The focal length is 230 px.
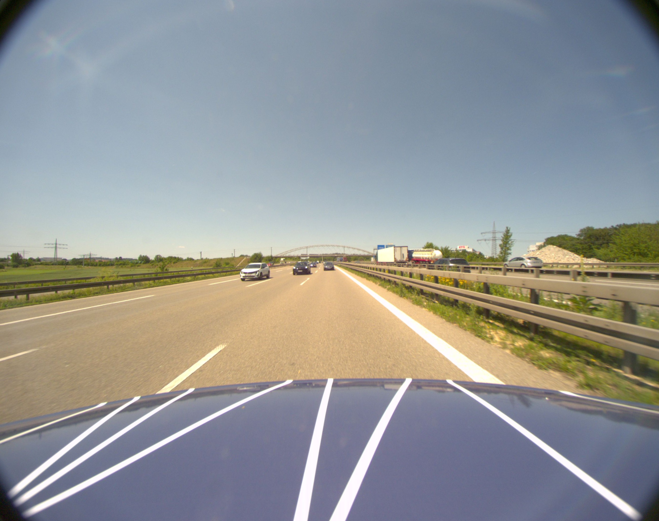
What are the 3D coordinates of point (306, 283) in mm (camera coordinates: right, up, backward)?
(-1932, -1550, -18151)

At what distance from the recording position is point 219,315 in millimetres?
7677

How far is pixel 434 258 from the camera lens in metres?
37.1

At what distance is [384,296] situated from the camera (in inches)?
403

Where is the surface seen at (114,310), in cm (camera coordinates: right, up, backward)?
(-869, -189, -931)

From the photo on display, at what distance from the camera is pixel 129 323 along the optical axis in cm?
694

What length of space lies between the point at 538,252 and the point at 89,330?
94306 mm

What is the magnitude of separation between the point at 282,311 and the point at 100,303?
10.0m

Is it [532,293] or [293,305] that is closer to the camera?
[532,293]

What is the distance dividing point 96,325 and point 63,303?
8.17 m

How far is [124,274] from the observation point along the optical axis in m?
31.5

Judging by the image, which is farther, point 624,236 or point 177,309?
point 624,236

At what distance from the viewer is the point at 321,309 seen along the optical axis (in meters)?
8.06

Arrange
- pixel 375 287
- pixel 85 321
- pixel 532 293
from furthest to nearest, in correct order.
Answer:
pixel 375 287, pixel 85 321, pixel 532 293

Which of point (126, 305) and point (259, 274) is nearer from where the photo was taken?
point (126, 305)

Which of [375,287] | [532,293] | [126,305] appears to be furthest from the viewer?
[375,287]

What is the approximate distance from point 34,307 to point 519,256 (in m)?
96.4

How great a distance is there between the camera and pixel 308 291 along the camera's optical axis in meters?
13.0

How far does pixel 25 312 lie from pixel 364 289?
48.7 feet

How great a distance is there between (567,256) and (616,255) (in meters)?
16.6

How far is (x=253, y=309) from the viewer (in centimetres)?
840

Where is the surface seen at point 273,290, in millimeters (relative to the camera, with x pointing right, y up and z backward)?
(-3449, -1653, -14051)

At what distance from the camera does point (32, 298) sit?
11692mm
